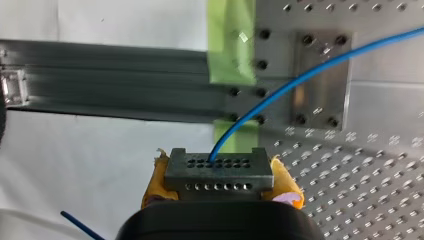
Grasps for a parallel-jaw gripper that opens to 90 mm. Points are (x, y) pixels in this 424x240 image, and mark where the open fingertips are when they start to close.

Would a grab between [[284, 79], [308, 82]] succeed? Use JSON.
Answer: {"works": false, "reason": "finger_hits_object"}

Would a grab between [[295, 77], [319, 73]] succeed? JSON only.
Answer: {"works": false, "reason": "too_narrow"}

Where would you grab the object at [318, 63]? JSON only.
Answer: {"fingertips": [[300, 61], [314, 87]]}

